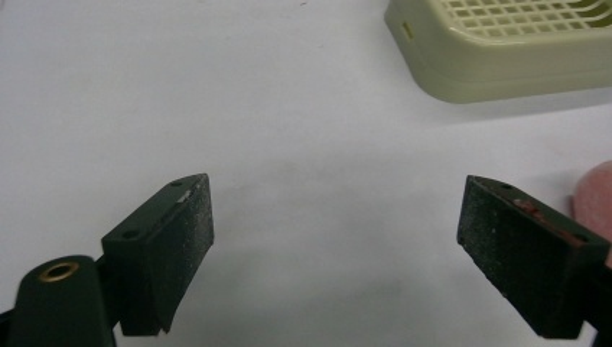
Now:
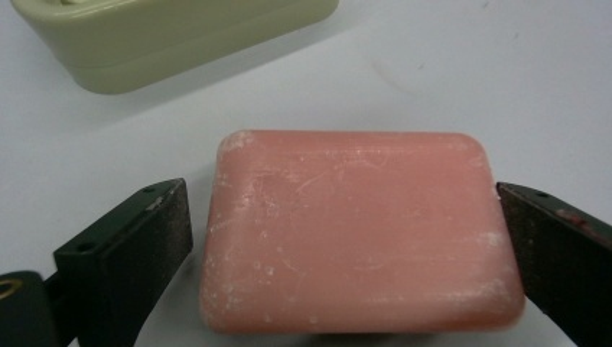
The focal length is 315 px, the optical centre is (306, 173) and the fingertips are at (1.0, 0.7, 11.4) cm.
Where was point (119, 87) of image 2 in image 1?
[458, 98]
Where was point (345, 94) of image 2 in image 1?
out of view
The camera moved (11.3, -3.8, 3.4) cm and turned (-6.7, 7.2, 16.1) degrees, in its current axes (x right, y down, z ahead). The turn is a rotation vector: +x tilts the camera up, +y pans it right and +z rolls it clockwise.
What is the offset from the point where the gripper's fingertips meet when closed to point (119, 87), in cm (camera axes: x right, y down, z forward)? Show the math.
Match in image 1: (458, 98)
Lens distortion: small
With the camera's turn undone = (458, 98) rotated by (6.7, -7.2, -16.1) degrees = (386, 29)
Parallax in x = 386 - 119 = 267 px
Pixels from centre = 386 - 306 = 80 px
Depth = (focal length · move right - pixels from centre · move ahead) / parallax = (315 · 11.3 - 80 · 3.4) / 267 = (3559.5 - 272) / 267 = 3287.5 / 267 = 12.3 cm
Right of the camera = (x - centre x) · depth / focal length = (119 - 306) · 12.3 / 315 = -7.3 cm
Down from the camera = (y - centre y) · depth / focal length = (87 - 173) · 12.3 / 315 = -3.4 cm
Offset = (right, down, depth) - fingertips = (-7.3, -3.4, 12.3) - (1.0, 0.7, 11.4) = (-8.3, -4.1, 0.9) cm
Would the fingertips close on that exact spot? no
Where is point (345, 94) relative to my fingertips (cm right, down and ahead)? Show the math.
Match in image 1: out of view, so can't triangulate
Estimated depth ≈ 12.7 cm
Right of the camera = (x - centre x) · depth / focal length = (345 - 306) · 12.7 / 315 = 1.6 cm
Down from the camera = (y - centre y) · depth / focal length = (94 - 173) · 12.7 / 315 = -3.2 cm
Offset = (right, down, depth) - fingertips = (1.6, -3.2, 12.7) - (1.0, 0.7, 11.4) = (0.6, -3.9, 1.3) cm
Would the fingertips close on that exact spot? no
